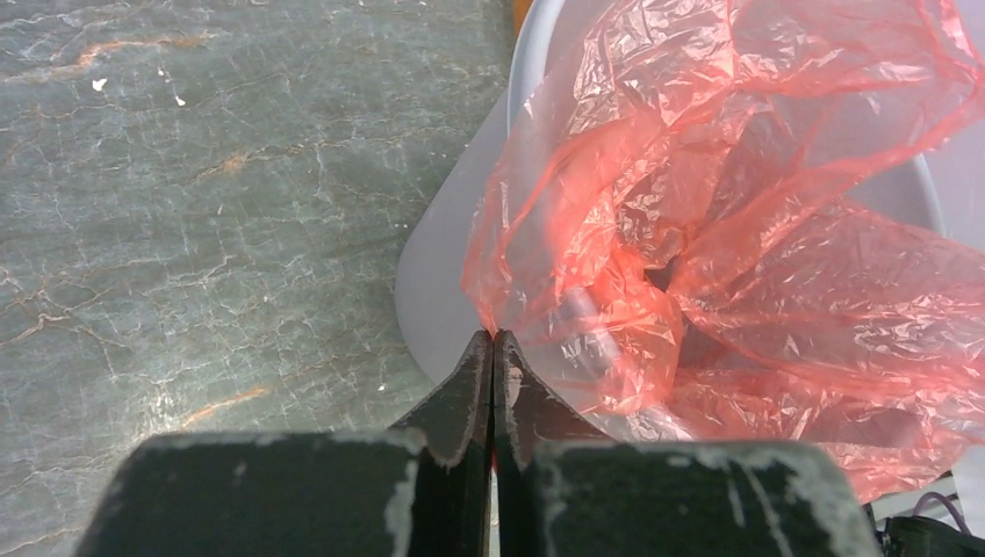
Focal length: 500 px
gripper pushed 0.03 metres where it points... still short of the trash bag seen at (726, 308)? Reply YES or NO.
YES
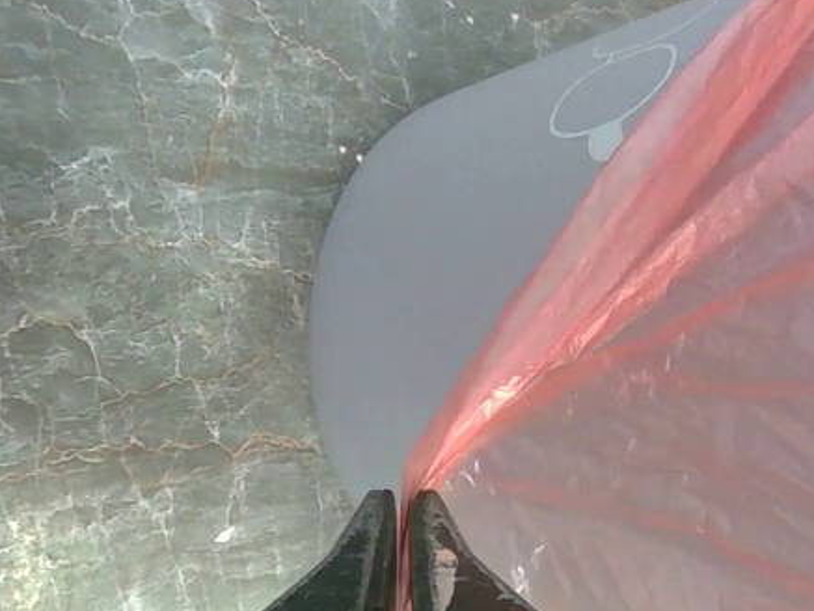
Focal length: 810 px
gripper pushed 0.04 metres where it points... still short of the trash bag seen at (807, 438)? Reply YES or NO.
YES
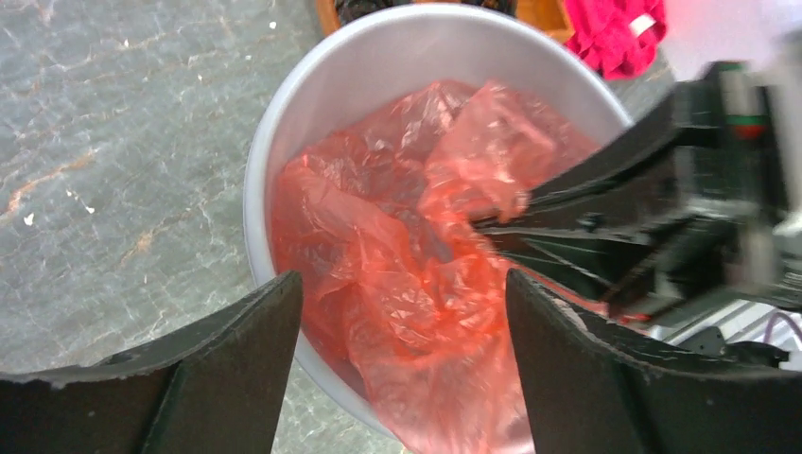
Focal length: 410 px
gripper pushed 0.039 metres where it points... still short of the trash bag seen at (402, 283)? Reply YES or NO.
NO
